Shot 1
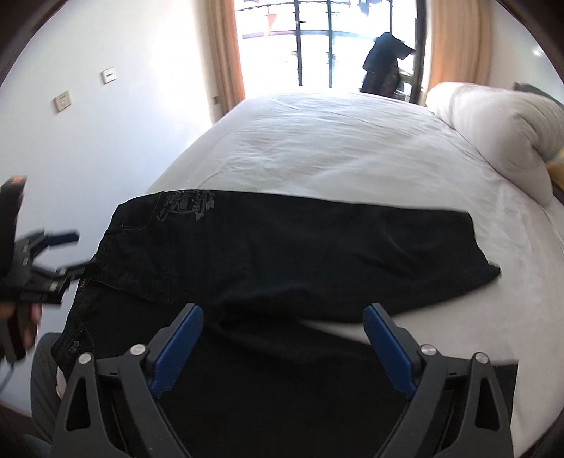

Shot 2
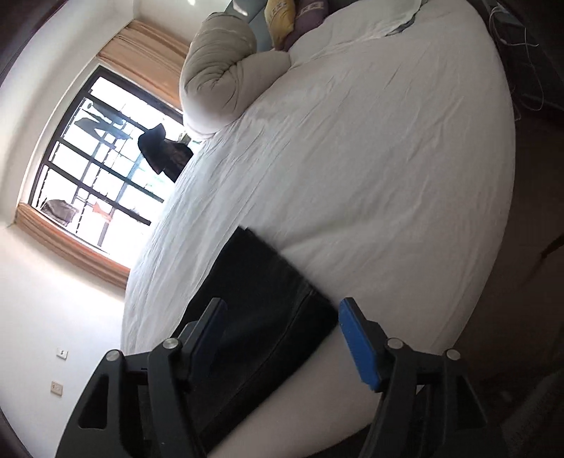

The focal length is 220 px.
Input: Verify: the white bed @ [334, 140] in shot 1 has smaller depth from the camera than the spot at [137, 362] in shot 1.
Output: no
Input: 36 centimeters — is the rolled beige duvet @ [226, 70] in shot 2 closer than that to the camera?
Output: no
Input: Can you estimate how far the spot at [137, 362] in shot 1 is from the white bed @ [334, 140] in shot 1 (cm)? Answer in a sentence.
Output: My estimate is 63.0 centimeters.
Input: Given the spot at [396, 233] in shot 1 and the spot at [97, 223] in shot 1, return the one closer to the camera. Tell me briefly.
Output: The spot at [396, 233] in shot 1, I think.
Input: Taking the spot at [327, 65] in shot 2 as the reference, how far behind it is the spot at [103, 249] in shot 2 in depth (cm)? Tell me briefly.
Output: Around 171.9 centimeters deeper.
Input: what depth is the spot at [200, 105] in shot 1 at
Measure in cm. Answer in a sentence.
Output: That's 163.3 centimeters.
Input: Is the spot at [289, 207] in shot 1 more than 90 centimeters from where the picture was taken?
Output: no
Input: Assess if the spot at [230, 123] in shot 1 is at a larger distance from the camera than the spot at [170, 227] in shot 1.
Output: yes
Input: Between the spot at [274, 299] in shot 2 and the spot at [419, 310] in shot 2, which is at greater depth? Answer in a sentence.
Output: The spot at [274, 299] in shot 2 is further away.
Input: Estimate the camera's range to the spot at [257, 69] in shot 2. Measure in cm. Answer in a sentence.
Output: Its depth is about 70.2 centimeters.
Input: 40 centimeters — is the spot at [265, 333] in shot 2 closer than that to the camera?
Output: yes
